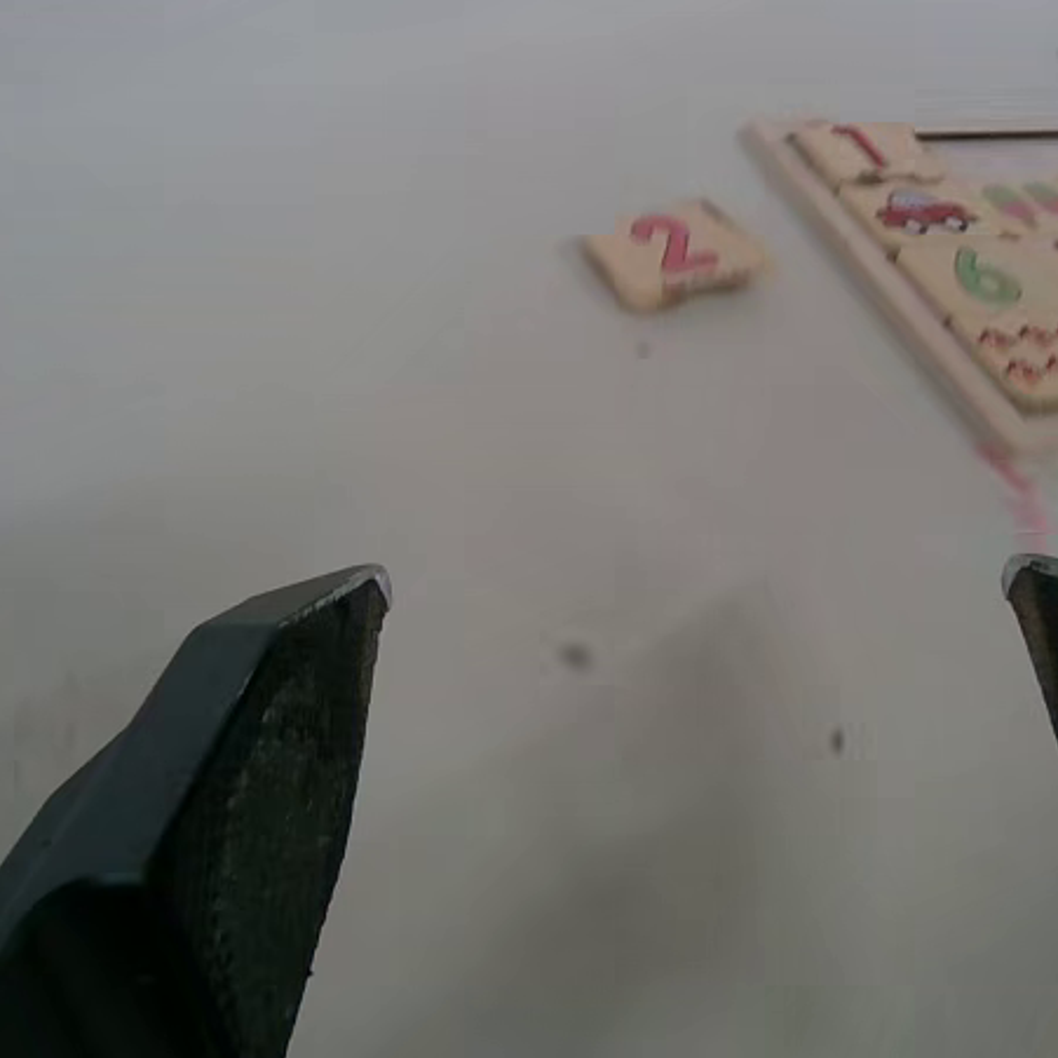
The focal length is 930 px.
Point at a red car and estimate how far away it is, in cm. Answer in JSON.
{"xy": [909, 209], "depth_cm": 23.0}
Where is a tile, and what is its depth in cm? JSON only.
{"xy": [686, 249], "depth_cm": 20.4}
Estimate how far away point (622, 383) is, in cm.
17.7
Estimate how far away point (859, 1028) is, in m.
0.107
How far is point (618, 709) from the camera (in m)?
0.131
